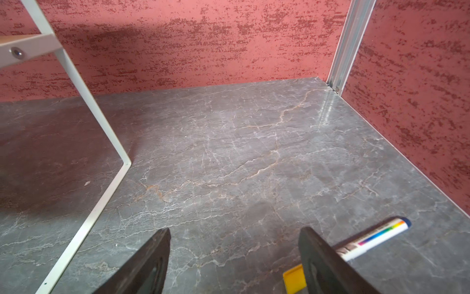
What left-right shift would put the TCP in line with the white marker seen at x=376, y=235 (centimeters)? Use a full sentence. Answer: Centering the tool tip on the white marker seen at x=376, y=235 calls for a sideways translation of 13.5 centimeters to the right.
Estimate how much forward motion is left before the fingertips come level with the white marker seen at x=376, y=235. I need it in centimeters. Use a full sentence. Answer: For the fingertips to be even with the white marker seen at x=376, y=235, the arm must advance 4.1 centimeters.
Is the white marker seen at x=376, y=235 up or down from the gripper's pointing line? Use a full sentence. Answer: In the gripper's own frame, pointing straight at the white marker seen at x=376, y=235 requires the gripper to move down.
